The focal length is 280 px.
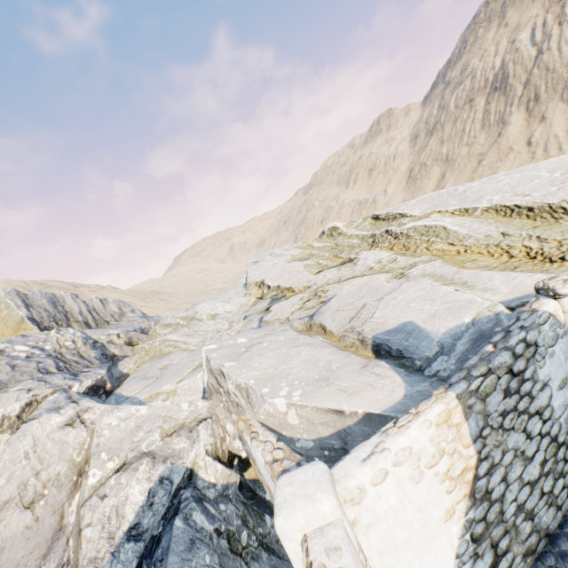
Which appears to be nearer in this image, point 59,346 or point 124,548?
point 124,548

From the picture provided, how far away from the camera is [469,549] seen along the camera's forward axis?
3.87 metres

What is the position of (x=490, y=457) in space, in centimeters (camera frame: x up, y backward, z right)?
(-254, -416, 303)

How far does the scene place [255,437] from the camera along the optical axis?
518cm

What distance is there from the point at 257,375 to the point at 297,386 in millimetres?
968

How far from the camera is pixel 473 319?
5691 mm

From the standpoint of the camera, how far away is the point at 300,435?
18.7 feet

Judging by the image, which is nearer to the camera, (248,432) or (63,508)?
(248,432)

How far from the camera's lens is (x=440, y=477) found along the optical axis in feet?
12.5

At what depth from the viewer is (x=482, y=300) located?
19.1 feet

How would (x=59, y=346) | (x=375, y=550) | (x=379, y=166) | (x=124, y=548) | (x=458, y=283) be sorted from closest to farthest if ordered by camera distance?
(x=375, y=550) → (x=124, y=548) → (x=458, y=283) → (x=59, y=346) → (x=379, y=166)

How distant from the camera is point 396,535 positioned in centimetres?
346

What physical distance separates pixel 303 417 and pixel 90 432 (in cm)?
513

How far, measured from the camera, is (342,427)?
208 inches

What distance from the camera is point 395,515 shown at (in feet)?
11.4

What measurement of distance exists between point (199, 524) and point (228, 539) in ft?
1.96

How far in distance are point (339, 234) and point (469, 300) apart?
376 inches

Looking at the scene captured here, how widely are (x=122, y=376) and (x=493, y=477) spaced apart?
15.5 meters

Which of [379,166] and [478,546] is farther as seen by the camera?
[379,166]

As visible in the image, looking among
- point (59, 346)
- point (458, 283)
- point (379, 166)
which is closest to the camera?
point (458, 283)

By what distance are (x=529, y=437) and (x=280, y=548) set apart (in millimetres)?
5210

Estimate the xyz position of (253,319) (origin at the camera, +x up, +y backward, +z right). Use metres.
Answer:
(-1.54, -12.16, -1.31)

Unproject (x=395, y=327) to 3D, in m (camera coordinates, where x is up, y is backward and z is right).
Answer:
(-1.01, -6.51, 2.55)
